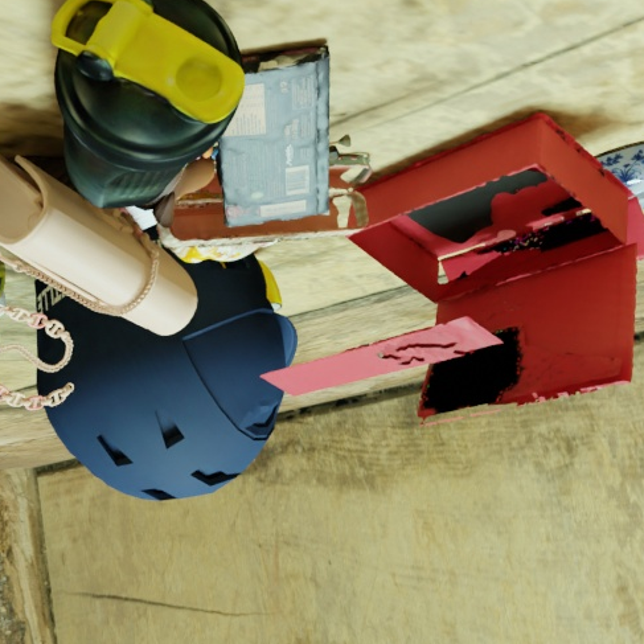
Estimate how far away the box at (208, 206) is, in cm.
96.0
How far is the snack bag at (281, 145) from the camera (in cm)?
78.9
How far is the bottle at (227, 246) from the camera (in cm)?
100.3
